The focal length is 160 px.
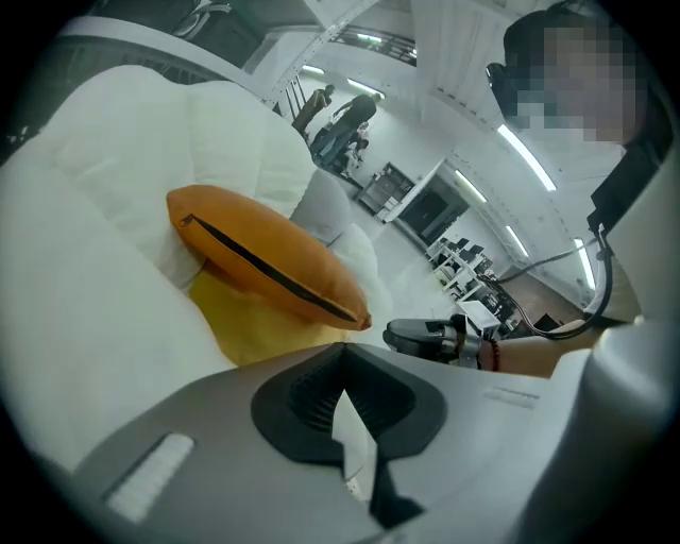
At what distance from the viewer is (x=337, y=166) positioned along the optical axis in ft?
11.949

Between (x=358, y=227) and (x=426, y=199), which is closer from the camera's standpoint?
(x=358, y=227)

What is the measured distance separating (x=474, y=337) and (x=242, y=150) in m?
0.543

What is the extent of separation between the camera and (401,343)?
0.726ft

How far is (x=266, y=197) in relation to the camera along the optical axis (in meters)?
0.385

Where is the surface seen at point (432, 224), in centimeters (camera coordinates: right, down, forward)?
(319.2, -149.8, 507.5)

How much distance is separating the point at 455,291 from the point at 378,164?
3.872 metres

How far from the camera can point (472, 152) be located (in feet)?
8.781

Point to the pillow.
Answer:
[266,266]

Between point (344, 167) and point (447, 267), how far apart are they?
11.980 feet

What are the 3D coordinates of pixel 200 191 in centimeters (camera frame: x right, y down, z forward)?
(-19.3, -10.3, 16.4)

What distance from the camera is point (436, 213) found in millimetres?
4926

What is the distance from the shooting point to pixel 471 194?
13.413 feet

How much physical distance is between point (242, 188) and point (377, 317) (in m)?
0.488

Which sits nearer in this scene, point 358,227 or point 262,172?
point 262,172

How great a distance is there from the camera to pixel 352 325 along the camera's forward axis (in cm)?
25.7

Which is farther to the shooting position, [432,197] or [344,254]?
[432,197]

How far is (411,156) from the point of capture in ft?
10.714
